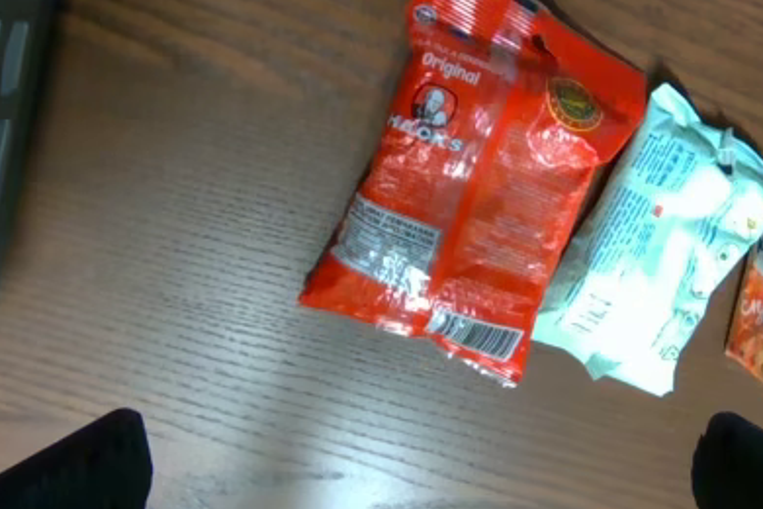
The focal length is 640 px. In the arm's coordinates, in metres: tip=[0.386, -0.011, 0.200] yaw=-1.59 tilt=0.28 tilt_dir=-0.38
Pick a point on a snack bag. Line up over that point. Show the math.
Snack bag: at (519, 102)
Where the gripper would land: (372, 222)
Error right in the picture ~ 0.059 m
Error up in the picture ~ 0.049 m
Picture right, in the arm's axes = (cos(yaw), sin(yaw)) = (cos(-1.59), sin(-1.59)) = (-0.019, -1.000)
Picture up, in the arm's axes = (-sin(yaw), cos(yaw)) = (1.000, -0.019)
Move = error right * picture right + error up * picture up = 0.059 * (-0.019, -1.000) + 0.049 * (1.000, -0.019) = (0.048, -0.060) m
Target = tip + move = (0.386, -0.011) + (0.048, -0.060) = (0.434, -0.071) m
Distance to move = sqrt(0.048**2 + (-0.060)**2) = 0.077 m
Lined up to begin with (within 0.02 m)? 0.077 >= 0.02, so no
